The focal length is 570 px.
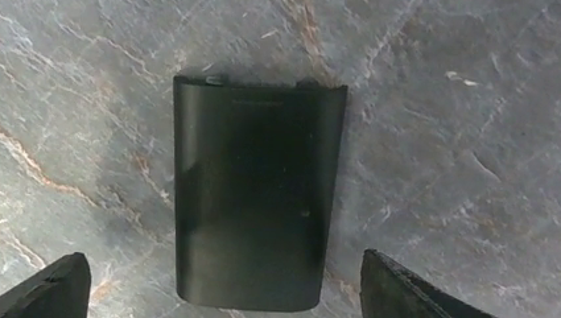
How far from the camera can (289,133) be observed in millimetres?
133

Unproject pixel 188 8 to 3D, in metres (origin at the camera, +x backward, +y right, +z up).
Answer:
(-0.125, -0.020, 0.032)

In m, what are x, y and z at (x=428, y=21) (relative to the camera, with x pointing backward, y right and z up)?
(-0.126, 0.031, 0.029)

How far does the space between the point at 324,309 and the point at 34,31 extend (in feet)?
0.355

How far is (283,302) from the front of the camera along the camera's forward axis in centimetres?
15.5

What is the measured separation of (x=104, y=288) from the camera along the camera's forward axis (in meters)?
0.164

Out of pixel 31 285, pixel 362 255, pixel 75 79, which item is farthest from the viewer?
pixel 362 255

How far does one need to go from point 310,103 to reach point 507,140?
1.89 inches

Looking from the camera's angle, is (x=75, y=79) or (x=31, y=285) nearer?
(x=31, y=285)

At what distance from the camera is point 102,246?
157 millimetres

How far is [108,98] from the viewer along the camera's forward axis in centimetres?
13.5

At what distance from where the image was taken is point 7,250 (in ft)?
0.519

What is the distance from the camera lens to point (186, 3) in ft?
0.407

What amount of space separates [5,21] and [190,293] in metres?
0.082

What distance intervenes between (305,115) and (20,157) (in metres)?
0.075

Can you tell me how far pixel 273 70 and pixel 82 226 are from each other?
69 mm

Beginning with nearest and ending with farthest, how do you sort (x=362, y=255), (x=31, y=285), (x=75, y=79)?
(x=31, y=285)
(x=75, y=79)
(x=362, y=255)

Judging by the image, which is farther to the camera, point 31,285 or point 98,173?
point 98,173

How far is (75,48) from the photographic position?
12.9 cm

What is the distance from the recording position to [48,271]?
0.403 ft

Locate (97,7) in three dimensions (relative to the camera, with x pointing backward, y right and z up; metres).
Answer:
(-0.124, -0.041, 0.033)
